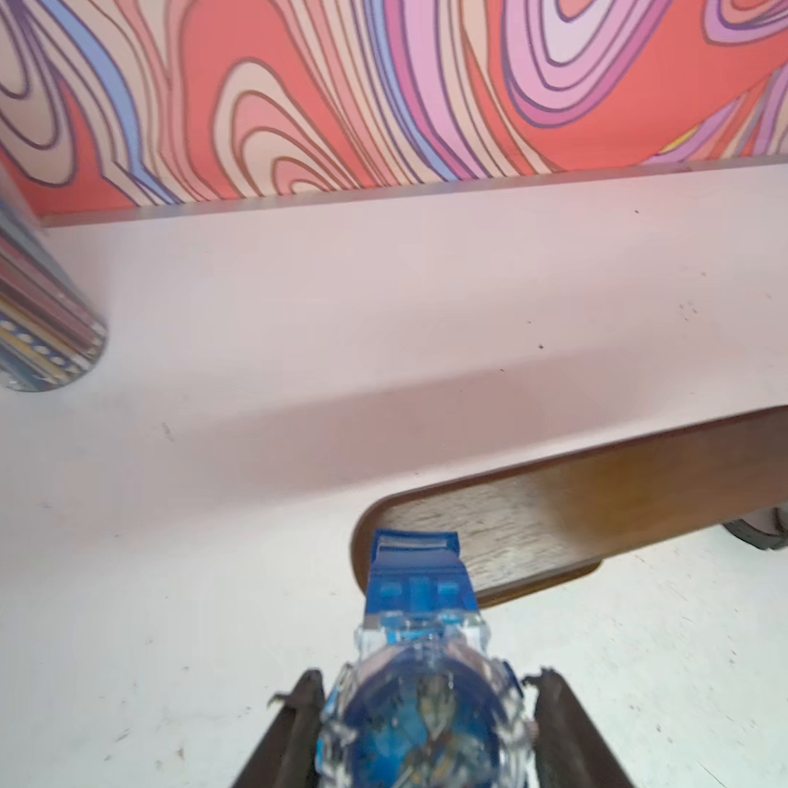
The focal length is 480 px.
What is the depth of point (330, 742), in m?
0.076
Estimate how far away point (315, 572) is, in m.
0.334
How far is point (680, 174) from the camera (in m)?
0.591
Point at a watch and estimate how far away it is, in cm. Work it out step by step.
Location: (422, 748)
Edges: (329, 695), (524, 701)
Span in pixels = √((524 − 329)² + (701 − 695)²) = 195 px
Actual span ≈ 3.3 cm
Distance from the camera = focal length × actual span ÷ span in pixels = 480 × 3.3 ÷ 195 = 8.1 cm
